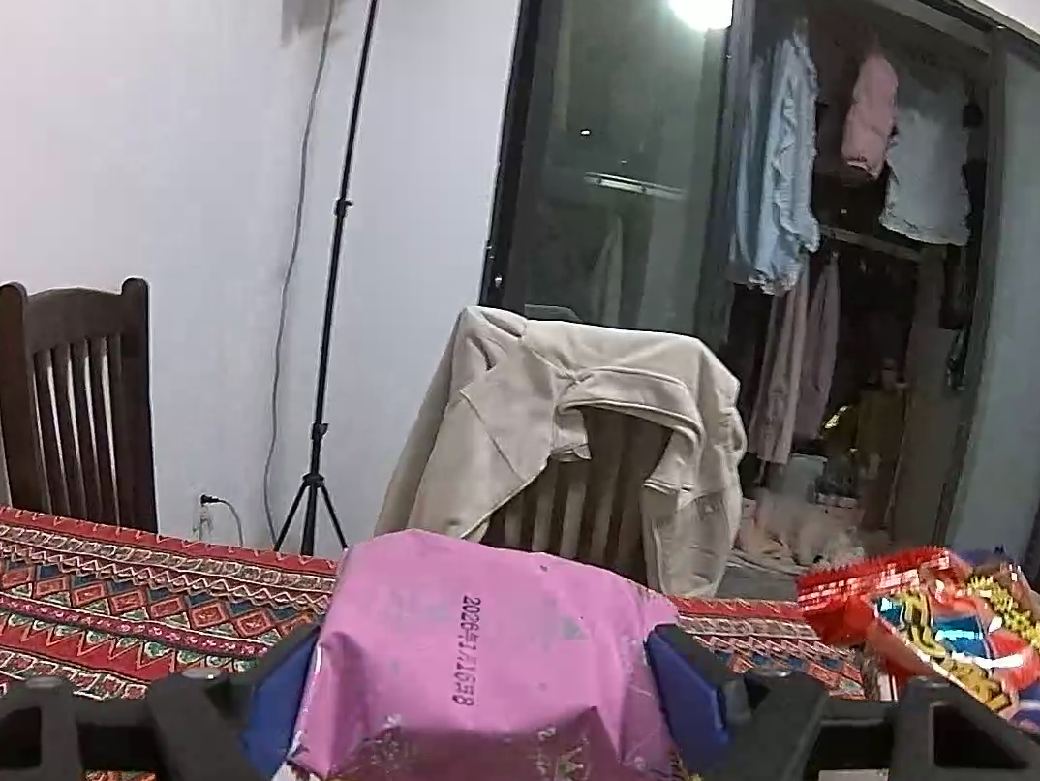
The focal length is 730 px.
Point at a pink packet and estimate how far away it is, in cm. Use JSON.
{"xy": [472, 670], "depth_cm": 13.0}
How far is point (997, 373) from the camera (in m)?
2.091
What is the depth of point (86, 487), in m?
0.920
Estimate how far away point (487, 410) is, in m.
1.170
